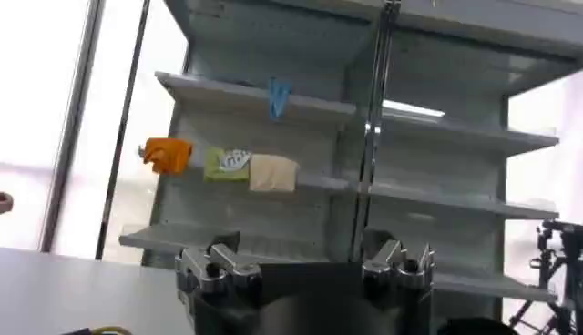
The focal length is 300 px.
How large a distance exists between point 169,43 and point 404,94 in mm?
1124

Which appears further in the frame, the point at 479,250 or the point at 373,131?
the point at 479,250

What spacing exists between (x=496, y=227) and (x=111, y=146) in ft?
7.443

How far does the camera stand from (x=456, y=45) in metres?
1.282

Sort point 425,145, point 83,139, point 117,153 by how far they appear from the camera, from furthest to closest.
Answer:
1. point 83,139
2. point 425,145
3. point 117,153

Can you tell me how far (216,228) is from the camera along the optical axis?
5.226 feet

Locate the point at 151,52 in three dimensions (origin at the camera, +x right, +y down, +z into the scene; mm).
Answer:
(-606, -511, 1268)

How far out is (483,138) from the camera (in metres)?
1.426

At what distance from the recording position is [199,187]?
5.264 feet

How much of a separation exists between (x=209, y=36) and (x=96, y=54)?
2.696 ft

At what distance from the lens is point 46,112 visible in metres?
1.845

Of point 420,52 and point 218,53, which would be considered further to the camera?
point 218,53

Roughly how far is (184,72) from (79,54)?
763 millimetres

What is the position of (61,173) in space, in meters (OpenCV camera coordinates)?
(-1.414, 0.001, 1.809)

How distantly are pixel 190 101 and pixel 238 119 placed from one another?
0.849 feet

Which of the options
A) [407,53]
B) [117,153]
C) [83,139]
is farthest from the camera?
[83,139]

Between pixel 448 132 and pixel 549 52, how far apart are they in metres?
0.522

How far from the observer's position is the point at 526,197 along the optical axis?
159.8 centimetres

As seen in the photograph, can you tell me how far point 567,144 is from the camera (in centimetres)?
135.0

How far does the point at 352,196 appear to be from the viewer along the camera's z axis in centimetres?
125.3

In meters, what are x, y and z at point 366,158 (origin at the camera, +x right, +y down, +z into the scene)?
(0.282, -0.057, 1.189)

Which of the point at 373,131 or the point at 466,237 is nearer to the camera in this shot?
the point at 373,131

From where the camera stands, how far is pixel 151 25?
47.93 inches
